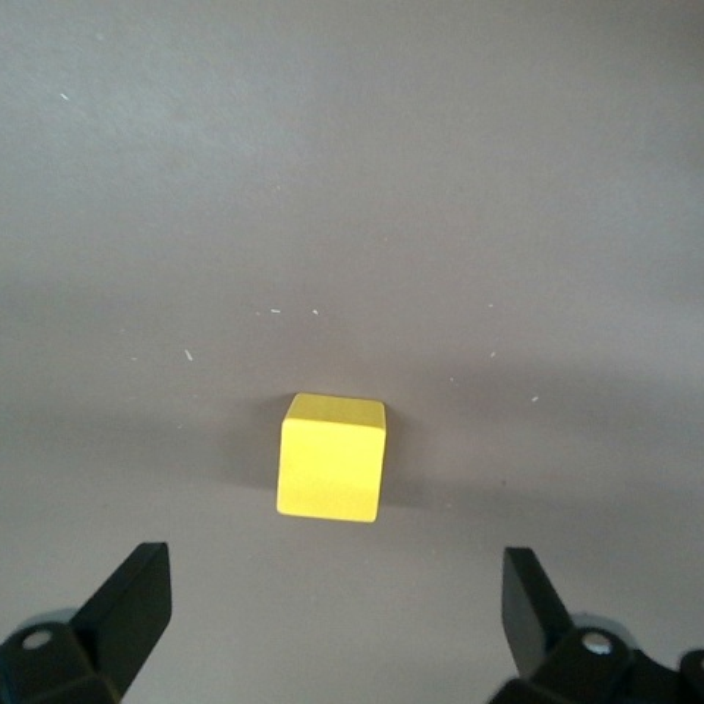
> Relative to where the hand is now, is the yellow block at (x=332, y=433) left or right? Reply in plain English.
With the gripper as reference, the yellow block at (x=332, y=433) sits to the left.
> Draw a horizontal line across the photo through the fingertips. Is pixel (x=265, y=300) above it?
Yes.
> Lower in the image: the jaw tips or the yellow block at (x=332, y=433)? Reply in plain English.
In the image, the jaw tips appear lower than the yellow block at (x=332, y=433).
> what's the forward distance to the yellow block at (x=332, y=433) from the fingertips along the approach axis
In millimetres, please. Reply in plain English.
Depth-wise, along the approach, the yellow block at (x=332, y=433) lies in front of the fingers by 112 mm.
